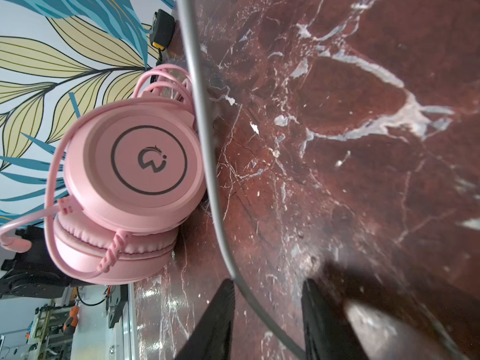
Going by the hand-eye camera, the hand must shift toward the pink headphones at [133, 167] up.
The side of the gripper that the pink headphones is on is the left.
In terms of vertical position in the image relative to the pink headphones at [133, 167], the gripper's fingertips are further down.
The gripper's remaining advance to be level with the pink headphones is 0.08 m.
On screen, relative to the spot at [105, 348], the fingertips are higher.
